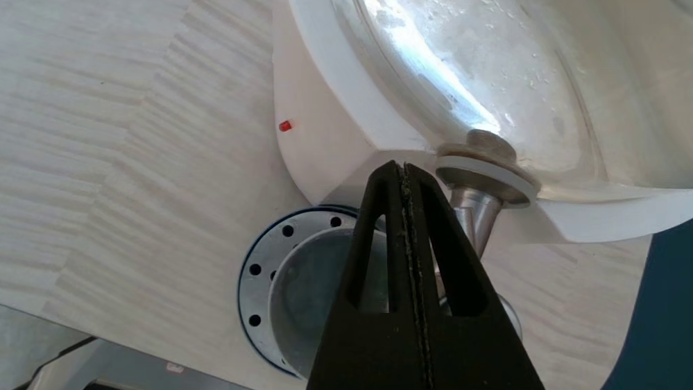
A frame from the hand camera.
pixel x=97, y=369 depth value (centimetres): 81.4
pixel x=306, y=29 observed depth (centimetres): 13.2
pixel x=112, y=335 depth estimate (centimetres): 33.4
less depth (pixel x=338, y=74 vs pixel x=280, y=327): pixel x=338, y=74
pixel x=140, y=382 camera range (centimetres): 82.1
